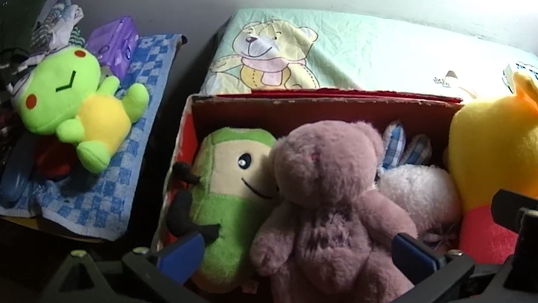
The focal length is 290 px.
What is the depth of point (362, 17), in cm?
54.0
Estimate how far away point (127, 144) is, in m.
0.356
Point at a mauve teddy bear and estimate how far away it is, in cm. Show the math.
Position in the image: (322, 246)
Endpoints: (269, 216), (412, 220)
Size in pixels = √((412 − 269)² + (220 − 216)²) = 143 px
True size ≈ 8.7 cm
Depth = focal length × true size / size in pixels = 290 × 8.7 / 143 = 17.6 cm
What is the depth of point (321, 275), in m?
0.158
